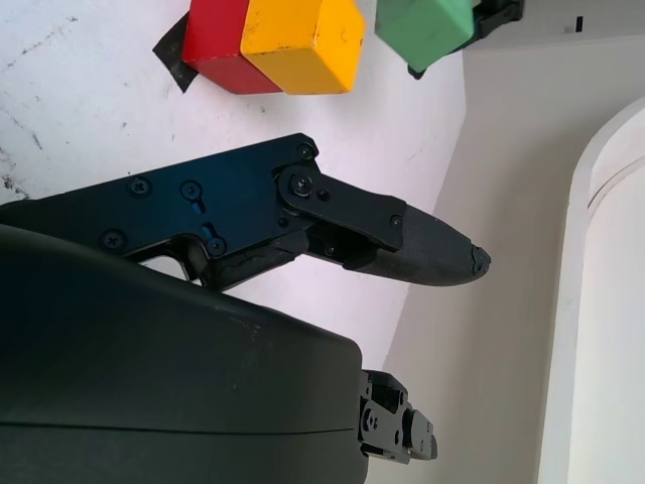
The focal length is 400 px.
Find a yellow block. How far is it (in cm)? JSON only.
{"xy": [305, 42], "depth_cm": 19.2}
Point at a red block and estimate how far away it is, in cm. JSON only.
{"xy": [216, 20], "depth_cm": 22.3}
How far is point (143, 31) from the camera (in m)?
0.212
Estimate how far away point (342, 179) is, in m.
0.444
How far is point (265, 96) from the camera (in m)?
0.309
